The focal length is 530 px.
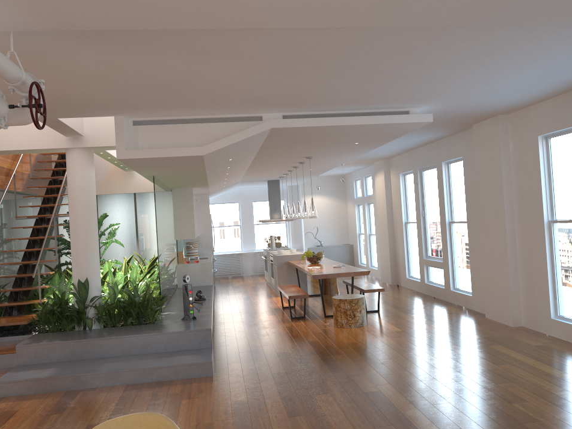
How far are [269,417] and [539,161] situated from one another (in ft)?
14.1

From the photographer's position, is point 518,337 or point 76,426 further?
point 518,337

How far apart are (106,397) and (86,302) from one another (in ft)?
5.88

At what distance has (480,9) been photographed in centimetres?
291

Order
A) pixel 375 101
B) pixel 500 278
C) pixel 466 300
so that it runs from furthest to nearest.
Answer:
pixel 466 300 → pixel 500 278 → pixel 375 101

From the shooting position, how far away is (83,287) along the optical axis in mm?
6329

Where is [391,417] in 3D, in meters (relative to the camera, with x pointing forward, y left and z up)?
(4.04, -0.79, -1.53)

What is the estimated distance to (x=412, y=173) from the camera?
10476 mm

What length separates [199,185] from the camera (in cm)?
967

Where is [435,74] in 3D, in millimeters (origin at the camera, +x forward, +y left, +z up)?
(4561, -1280, 1202)

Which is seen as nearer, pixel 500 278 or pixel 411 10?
pixel 411 10

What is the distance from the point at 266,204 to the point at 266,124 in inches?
399

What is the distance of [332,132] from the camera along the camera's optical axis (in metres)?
6.20

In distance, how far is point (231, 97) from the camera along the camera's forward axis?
16.3 feet

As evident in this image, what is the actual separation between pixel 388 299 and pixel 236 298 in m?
3.14

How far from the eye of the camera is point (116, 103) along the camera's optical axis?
489 centimetres

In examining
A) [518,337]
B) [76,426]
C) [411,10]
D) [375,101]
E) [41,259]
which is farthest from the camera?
[41,259]

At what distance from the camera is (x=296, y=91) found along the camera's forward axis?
4.86m

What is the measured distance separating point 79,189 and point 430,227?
6072 mm

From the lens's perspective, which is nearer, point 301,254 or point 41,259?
point 41,259

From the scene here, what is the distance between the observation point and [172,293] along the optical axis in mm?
9252

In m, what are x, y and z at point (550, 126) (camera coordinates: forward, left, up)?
(5.98, -2.97, 0.99)

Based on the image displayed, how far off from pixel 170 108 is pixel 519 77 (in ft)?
10.9
